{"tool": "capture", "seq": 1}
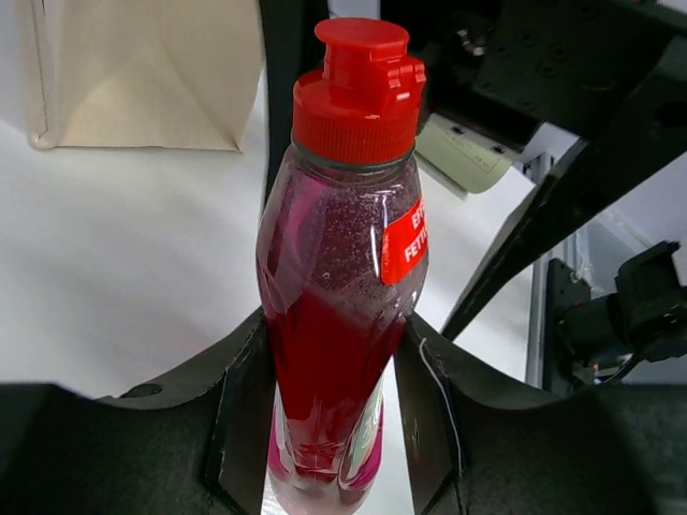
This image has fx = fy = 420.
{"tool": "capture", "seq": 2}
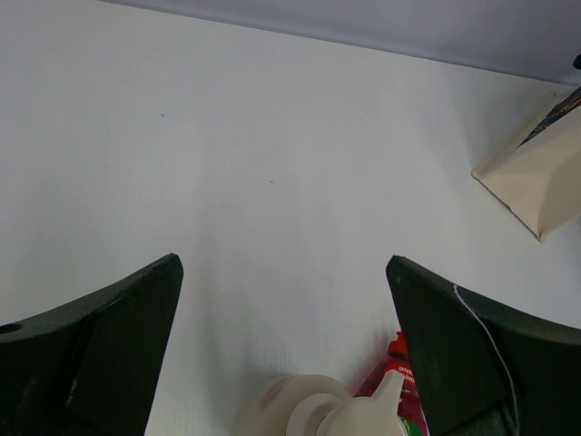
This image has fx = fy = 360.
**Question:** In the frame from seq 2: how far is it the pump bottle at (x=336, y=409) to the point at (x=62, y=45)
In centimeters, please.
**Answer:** 52.6cm

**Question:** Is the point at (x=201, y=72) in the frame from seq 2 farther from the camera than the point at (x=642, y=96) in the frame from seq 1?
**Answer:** yes

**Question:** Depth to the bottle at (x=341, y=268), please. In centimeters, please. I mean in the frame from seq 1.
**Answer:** 10.5cm

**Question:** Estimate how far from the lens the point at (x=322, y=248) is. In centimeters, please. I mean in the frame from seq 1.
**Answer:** 10.4cm

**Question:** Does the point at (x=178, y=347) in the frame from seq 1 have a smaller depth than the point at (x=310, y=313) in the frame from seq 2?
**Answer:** yes

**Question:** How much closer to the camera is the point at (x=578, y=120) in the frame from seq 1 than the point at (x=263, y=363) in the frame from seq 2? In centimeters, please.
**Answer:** 22.9cm

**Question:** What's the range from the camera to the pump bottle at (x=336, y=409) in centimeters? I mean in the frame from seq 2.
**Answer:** 17.4cm

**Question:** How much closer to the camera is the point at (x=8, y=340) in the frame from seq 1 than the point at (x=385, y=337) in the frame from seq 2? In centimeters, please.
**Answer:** 19.3cm

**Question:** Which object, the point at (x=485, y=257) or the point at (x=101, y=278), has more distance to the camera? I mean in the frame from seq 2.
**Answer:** the point at (x=485, y=257)

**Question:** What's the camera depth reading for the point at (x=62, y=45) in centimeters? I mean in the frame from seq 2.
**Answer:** 44.9cm

